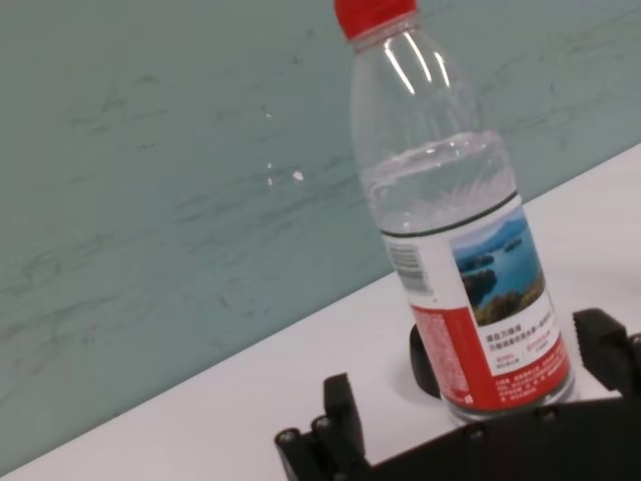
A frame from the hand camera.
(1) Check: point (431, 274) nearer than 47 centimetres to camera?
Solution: Yes.
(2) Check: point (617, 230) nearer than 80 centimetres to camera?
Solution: Yes.
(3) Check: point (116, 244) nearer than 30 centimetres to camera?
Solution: No.
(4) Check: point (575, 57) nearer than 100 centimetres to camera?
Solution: Yes.
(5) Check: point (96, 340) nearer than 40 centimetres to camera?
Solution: No.
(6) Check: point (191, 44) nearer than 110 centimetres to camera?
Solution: Yes.
